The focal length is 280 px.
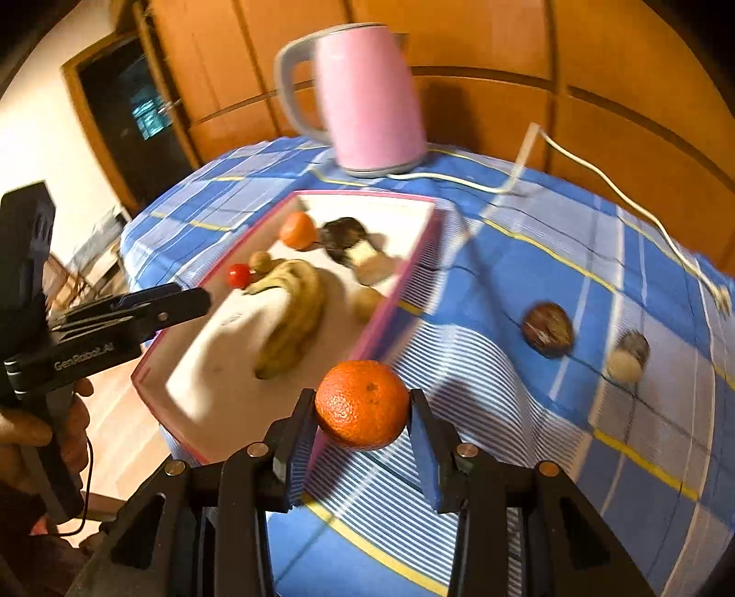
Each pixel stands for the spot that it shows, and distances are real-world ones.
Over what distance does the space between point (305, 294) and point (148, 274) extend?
0.351 m

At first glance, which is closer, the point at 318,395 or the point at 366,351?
the point at 318,395

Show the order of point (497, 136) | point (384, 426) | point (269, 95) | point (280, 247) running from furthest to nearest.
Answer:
point (269, 95) → point (497, 136) → point (280, 247) → point (384, 426)

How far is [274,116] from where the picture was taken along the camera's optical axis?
2.202 ft

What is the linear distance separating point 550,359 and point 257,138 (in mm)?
1042

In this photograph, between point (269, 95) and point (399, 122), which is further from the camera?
point (269, 95)

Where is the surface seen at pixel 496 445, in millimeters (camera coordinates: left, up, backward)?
(-71, -65, -127)

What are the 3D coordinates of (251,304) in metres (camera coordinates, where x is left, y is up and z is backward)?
(0.105, 0.016, -0.256)

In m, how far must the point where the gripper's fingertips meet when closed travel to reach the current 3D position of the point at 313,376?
0.076

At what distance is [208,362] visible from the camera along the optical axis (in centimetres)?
22.2

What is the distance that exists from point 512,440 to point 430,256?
0.586ft

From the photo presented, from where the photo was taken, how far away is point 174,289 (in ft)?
0.608

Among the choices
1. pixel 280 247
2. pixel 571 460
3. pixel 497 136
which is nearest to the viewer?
pixel 571 460

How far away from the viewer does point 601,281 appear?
207 millimetres

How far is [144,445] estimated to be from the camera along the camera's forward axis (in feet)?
2.752

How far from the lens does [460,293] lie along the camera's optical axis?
0.197 metres

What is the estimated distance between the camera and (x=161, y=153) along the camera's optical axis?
2215 millimetres

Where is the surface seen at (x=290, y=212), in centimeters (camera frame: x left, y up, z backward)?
(9.1, 13.8, -33.4)

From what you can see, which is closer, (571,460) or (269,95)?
(571,460)

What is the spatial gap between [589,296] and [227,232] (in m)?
0.462

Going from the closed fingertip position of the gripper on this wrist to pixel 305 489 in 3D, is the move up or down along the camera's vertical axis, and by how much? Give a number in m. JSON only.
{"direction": "down", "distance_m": 0.067}

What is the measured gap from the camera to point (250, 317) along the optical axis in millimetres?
246

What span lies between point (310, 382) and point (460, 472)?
0.139 m

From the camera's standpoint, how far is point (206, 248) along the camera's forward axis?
36.0 centimetres

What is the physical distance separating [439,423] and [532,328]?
130 millimetres

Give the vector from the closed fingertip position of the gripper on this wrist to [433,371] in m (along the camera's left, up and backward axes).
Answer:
(-0.048, 0.002, -0.057)

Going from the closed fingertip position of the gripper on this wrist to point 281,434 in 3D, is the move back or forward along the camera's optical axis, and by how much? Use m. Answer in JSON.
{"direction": "back", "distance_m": 0.043}
